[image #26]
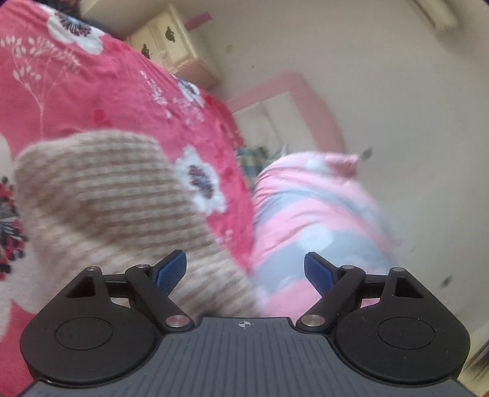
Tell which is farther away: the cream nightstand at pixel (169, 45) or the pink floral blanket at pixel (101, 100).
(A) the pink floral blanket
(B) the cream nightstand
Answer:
(B)
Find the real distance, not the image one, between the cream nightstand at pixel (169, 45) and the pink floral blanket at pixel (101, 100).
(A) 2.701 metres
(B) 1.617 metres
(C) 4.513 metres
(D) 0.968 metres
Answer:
(D)
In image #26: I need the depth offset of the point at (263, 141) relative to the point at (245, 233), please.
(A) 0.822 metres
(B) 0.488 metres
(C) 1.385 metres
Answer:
(B)
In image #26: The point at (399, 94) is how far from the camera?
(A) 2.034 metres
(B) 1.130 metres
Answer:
(B)
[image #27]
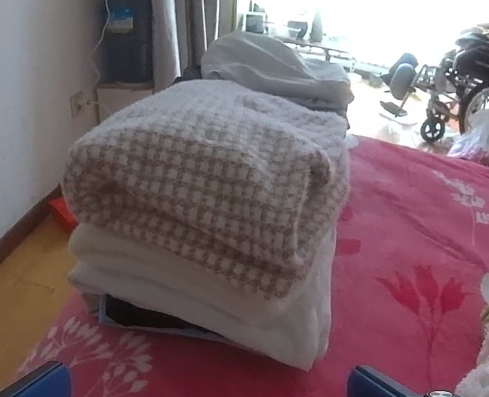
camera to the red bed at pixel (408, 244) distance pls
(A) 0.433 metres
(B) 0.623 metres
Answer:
(B)
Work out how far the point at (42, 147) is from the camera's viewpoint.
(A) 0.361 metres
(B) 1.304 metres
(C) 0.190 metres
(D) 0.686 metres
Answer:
(B)
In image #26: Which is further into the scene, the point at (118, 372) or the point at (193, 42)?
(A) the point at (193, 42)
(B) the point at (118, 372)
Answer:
(A)
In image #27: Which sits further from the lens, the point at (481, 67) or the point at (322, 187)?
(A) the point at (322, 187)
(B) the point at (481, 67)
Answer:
(B)
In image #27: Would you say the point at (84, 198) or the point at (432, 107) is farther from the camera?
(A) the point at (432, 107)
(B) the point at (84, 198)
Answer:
(A)
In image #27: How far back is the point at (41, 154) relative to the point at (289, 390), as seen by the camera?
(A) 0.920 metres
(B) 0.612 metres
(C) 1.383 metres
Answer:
(A)
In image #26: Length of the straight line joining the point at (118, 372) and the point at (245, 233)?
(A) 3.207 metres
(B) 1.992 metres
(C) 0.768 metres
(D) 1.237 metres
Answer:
(C)
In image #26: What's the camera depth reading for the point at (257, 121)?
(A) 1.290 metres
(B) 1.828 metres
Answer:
(A)
